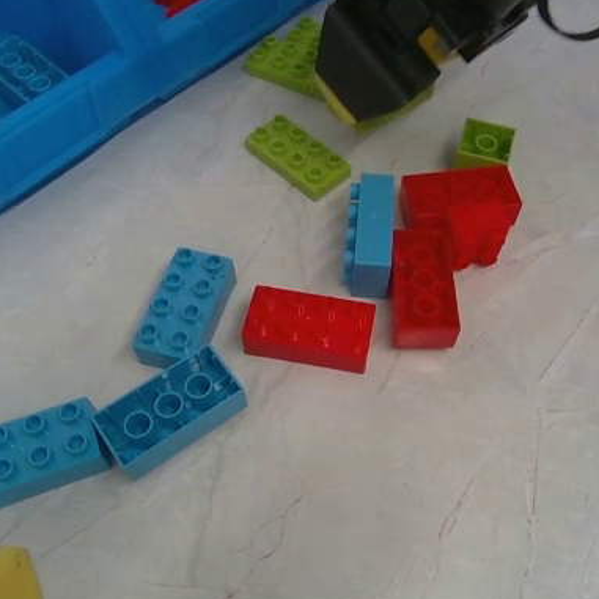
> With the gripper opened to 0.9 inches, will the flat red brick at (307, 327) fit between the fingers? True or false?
False.
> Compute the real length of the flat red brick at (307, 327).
Around 2.5 inches long.
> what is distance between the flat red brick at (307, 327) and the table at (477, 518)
That's roughly 4.8 inches.
